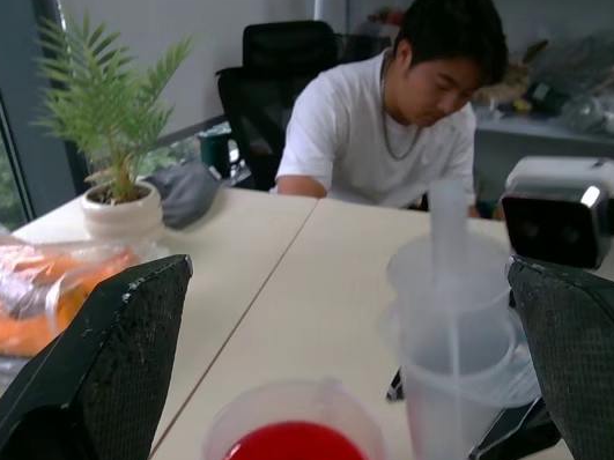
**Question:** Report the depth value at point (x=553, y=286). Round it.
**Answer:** 0.08 metres

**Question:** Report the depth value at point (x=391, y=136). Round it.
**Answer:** 1.02 metres

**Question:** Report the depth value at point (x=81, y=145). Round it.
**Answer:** 0.50 metres

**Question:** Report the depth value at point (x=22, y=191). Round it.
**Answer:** 1.03 metres

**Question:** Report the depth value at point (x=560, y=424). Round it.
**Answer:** 0.08 metres

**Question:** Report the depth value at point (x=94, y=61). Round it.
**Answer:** 0.48 metres

